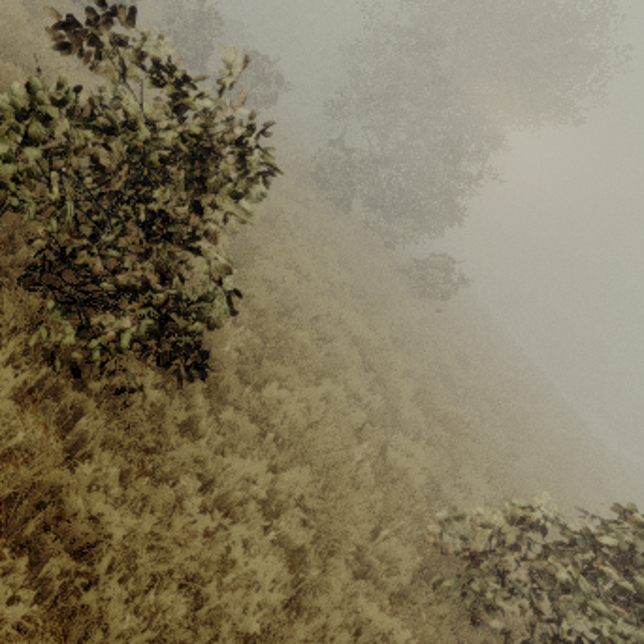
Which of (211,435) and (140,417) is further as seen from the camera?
(211,435)

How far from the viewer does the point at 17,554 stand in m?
3.89

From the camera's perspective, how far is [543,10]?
23.4 meters

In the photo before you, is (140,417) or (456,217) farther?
(456,217)

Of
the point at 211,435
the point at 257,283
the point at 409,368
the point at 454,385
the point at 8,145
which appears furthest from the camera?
the point at 454,385

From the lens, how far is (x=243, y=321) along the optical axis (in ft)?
28.8

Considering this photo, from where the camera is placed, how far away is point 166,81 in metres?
3.94

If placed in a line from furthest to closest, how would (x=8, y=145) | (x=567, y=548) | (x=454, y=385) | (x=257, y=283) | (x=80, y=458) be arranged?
(x=454, y=385) → (x=257, y=283) → (x=567, y=548) → (x=80, y=458) → (x=8, y=145)

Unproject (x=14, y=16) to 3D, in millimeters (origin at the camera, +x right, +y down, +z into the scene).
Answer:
(-5356, -5321, 9309)

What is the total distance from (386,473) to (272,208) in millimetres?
7290

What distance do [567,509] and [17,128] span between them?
16.2m

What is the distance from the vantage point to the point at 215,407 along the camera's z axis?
6675 mm

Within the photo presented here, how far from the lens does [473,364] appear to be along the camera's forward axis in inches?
925

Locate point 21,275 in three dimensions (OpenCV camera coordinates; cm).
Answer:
(-272, -42, 517)

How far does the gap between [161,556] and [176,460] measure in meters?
0.97

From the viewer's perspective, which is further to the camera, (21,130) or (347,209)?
(347,209)

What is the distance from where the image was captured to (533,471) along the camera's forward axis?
16496mm

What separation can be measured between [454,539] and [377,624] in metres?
2.32

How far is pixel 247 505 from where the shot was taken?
5869 mm

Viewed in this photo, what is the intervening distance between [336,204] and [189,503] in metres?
21.5

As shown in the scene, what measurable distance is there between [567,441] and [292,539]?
21.8 m

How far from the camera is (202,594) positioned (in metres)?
4.38

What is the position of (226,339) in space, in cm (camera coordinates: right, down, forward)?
(-128, 20, 799)
